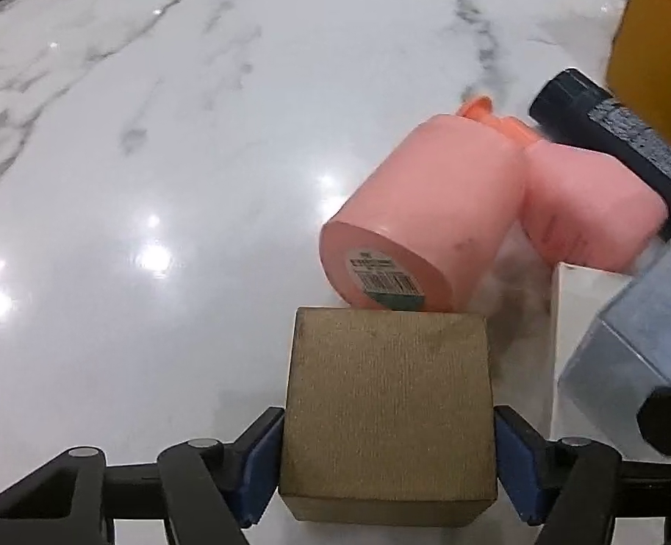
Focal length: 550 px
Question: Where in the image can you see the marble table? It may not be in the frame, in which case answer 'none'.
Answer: (96, 128)

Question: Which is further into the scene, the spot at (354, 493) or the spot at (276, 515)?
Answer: the spot at (276, 515)

